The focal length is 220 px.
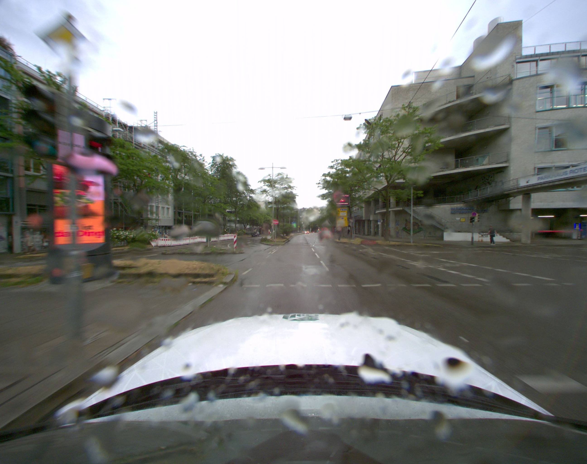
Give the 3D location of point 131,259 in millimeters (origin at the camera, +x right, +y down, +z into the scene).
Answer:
(-7618, 1321, 10079)

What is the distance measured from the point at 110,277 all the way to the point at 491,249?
2267 cm

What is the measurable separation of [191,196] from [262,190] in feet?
43.7

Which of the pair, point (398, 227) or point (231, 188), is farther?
point (231, 188)

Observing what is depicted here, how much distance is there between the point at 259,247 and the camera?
23.6 m

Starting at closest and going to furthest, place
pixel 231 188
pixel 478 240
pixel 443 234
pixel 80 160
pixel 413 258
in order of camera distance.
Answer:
pixel 80 160 < pixel 413 258 < pixel 478 240 < pixel 443 234 < pixel 231 188

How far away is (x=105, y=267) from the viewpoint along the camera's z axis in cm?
698

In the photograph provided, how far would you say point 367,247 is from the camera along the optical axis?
2014cm

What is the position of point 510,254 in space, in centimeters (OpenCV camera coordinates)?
(1317, 144, 1357)

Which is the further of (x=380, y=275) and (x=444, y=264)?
(x=444, y=264)

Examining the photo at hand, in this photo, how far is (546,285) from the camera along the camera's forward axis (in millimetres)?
5979

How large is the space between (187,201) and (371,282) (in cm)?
3484

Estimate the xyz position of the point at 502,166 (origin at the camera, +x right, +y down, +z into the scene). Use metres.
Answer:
(23.44, -7.28, 25.13)

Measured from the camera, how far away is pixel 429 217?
29.9 meters

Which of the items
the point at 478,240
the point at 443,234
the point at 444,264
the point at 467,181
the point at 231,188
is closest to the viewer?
the point at 444,264

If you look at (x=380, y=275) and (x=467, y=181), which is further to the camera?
(x=467, y=181)

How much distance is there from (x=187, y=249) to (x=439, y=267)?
61.7 feet

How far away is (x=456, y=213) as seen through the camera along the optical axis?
28.4 metres

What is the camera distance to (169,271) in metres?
7.02

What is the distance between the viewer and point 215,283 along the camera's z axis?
6383 millimetres

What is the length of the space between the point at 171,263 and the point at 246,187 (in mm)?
53501

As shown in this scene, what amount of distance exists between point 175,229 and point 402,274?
35.7 metres

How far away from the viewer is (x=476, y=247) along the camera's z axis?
58.5 feet
